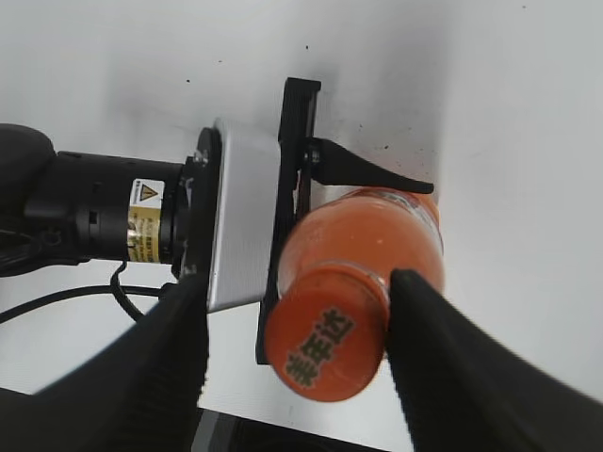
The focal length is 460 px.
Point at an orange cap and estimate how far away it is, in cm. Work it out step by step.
Pixel: (327, 325)
Opposite edges: (301, 393), (355, 271)
Apparent size = √((355 − 301)² + (393 − 271)²) = 133 px
True size ≈ 3.3 cm
Distance = focal length × true size ÷ apparent size = 460 × 3.3 ÷ 133 = 11.4 cm
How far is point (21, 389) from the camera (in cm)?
42.4
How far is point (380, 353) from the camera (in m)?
0.112
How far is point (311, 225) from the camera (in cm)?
16.6
